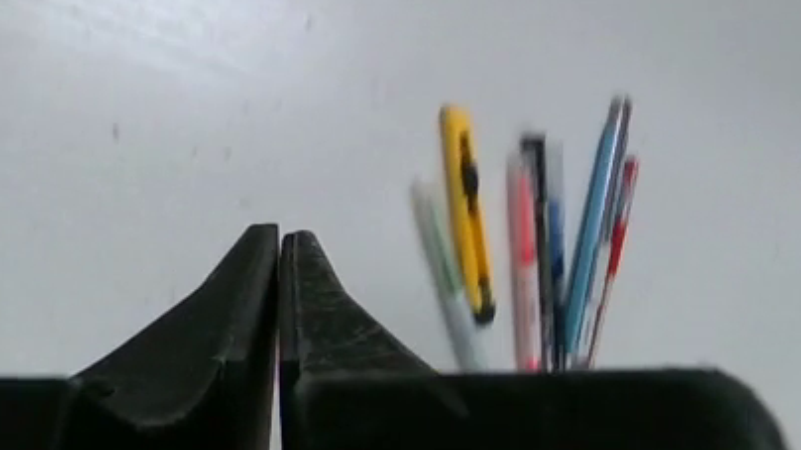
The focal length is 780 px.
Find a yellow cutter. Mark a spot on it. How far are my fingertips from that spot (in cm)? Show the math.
Where the fingertips would meet: pixel (278, 242), depth ≈ 14.9 cm
Yellow cutter: pixel (455, 125), depth ≈ 34.8 cm
Forward = object depth − fingertip depth = 34.8 − 14.9 = 19.9 cm
Right of the fingertips ≈ 7.1 cm
Down from the fingertips ≈ -3.1 cm
Total distance = √(forward² + right² + down²) = √(19.9² + 7.1² + (-3.1)²) = 21.4 cm
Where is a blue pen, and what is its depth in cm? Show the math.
Location: (609, 157)
Edge pixels: (566, 343), (622, 97)
Apparent span = √((622 − 566)² + (343 − 97)²) = 252 px
Actual span ≈ 13.6 cm
Depth = focal length × actual span / apparent span = 780 × 13.6 / 252 = 42.1 cm
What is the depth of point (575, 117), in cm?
40.7
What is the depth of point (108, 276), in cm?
26.2
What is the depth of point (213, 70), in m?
0.28
